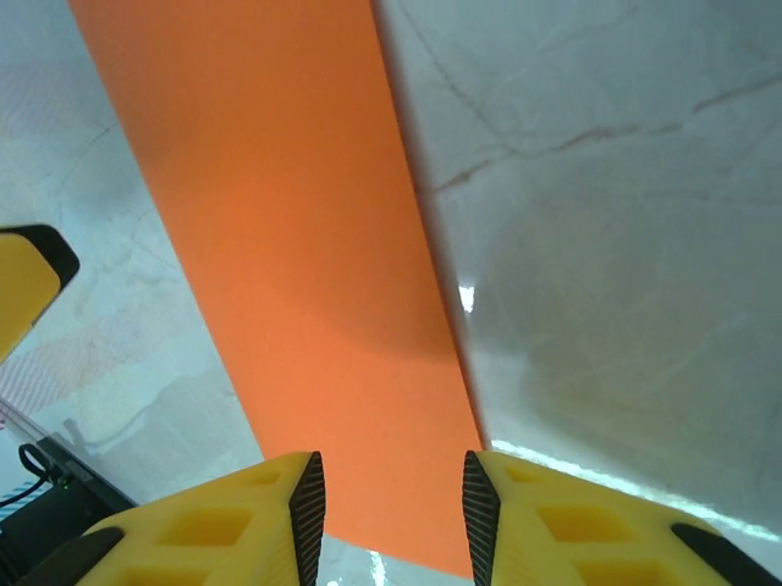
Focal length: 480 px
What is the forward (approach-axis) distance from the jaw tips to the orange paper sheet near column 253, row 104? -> 1.9 inches
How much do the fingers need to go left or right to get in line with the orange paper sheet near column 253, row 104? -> left by 1.2 inches
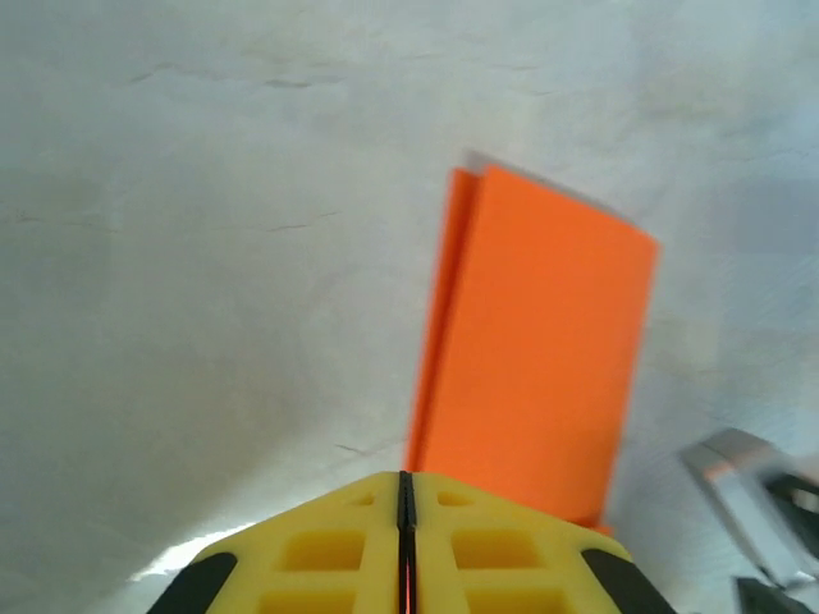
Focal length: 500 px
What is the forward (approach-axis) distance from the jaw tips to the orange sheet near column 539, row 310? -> 2.6 inches
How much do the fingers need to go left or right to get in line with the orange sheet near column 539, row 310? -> right by 1.6 inches
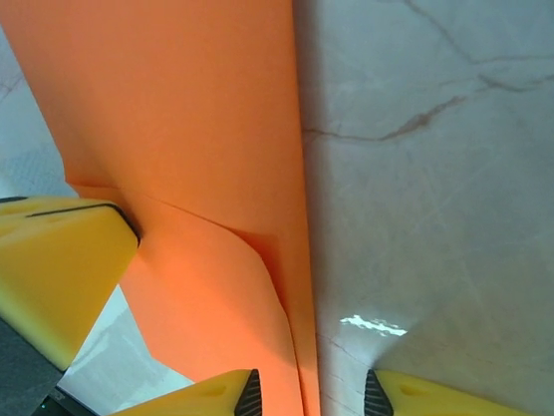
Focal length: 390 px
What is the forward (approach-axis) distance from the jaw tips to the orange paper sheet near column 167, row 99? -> 0.6 inches
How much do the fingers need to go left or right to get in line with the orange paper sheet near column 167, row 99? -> left by 1.2 inches
